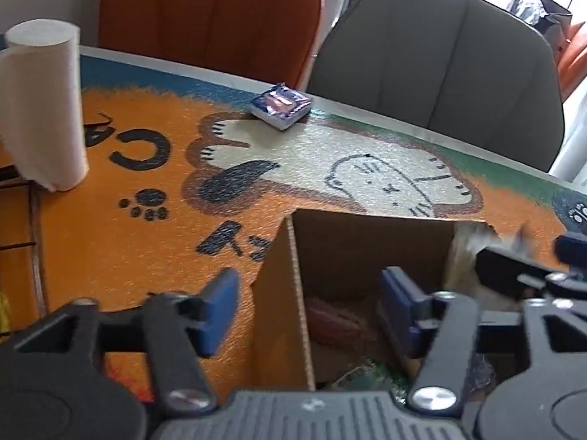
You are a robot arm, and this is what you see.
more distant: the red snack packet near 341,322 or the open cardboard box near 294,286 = The red snack packet
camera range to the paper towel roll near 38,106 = 0.26 metres
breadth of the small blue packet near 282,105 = 0.06 metres
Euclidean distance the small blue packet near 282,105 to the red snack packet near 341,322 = 0.29 metres
